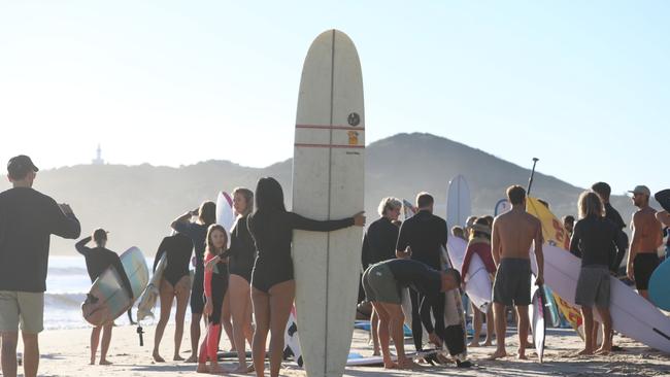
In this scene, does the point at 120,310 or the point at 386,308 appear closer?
the point at 386,308

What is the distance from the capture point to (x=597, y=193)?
60.5 feet

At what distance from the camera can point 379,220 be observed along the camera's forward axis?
17809mm

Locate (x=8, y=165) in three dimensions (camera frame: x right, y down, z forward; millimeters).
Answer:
(-2092, -149, 12336)

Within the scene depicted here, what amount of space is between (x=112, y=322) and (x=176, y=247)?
134cm

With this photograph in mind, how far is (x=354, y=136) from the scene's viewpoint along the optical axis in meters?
14.4

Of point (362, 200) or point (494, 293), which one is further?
point (494, 293)

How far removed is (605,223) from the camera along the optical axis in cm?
1733

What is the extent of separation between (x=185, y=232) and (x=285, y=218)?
587cm

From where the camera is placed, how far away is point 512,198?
55.2 ft

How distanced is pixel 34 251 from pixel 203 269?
5.96 m

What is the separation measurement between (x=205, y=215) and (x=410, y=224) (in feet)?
8.94

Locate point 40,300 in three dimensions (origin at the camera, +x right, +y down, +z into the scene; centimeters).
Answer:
(-184, 70, 1204)

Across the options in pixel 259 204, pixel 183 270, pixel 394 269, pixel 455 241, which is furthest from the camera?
pixel 455 241

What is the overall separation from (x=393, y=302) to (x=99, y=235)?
4.33 metres

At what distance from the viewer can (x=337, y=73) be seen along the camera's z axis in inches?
572

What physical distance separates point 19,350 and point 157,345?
614 centimetres

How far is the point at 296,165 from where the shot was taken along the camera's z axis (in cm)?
1424

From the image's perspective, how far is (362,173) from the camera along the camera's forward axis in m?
14.3

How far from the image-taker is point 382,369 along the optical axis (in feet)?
51.4

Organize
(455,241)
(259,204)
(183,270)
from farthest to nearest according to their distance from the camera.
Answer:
(455,241) > (183,270) > (259,204)

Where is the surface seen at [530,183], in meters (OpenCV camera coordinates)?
(2.73, -0.06, 26.85)

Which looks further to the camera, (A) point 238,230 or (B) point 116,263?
(B) point 116,263
